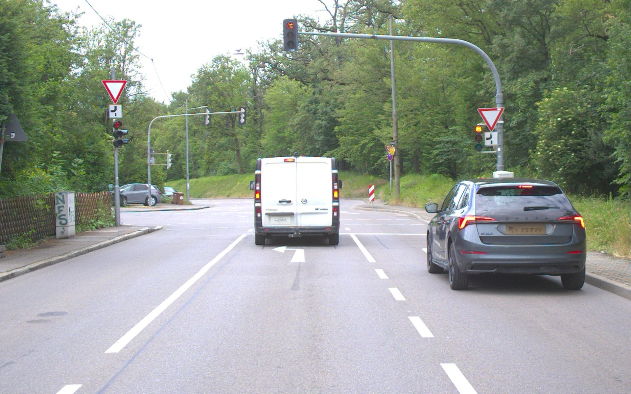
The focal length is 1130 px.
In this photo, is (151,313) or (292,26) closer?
(151,313)

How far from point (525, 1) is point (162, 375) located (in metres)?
36.4

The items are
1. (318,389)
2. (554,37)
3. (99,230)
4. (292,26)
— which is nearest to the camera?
(318,389)

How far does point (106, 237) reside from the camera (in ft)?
96.1

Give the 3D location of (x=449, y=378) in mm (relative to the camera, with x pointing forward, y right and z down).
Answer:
(8713, 1053, 1425)

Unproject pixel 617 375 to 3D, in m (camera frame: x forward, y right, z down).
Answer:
(8.96, 2.42, 1.45)

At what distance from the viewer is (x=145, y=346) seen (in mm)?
10215

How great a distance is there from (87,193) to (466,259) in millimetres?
20024

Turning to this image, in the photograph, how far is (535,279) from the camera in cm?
1376

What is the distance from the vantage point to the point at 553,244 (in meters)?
13.7

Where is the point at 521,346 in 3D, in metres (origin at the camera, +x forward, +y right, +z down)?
(10.46, 1.93, 1.42)

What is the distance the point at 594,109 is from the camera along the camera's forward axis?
38.6 m

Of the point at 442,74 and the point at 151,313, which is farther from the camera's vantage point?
the point at 442,74

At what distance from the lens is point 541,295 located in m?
14.9

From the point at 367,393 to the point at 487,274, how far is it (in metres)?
5.98

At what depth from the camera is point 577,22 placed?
42241mm

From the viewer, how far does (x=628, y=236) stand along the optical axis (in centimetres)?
1982

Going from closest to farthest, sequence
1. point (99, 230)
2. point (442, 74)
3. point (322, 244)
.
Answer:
point (322, 244)
point (99, 230)
point (442, 74)

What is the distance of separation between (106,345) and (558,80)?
111 ft

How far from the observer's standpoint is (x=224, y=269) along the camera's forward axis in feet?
62.5

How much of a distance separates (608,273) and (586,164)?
21.8 meters

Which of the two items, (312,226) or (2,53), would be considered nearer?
(2,53)

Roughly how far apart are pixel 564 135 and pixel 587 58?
727 cm
